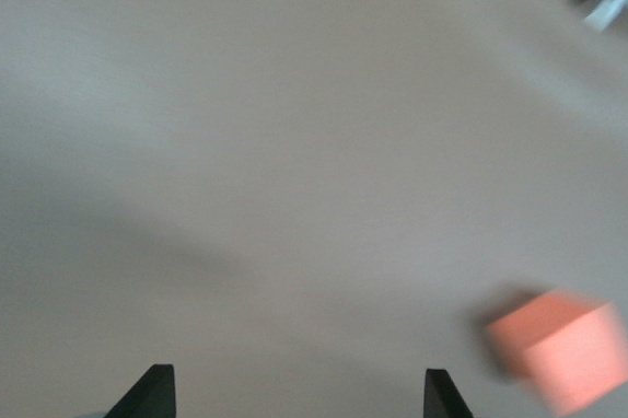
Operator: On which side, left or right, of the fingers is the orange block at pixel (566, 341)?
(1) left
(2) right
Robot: 2
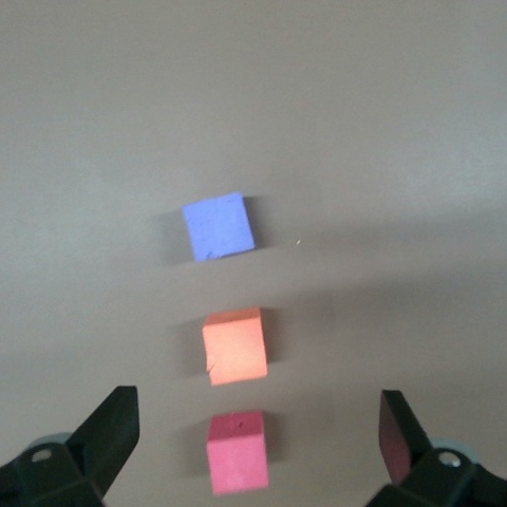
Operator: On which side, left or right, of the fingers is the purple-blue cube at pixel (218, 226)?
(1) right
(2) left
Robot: 2
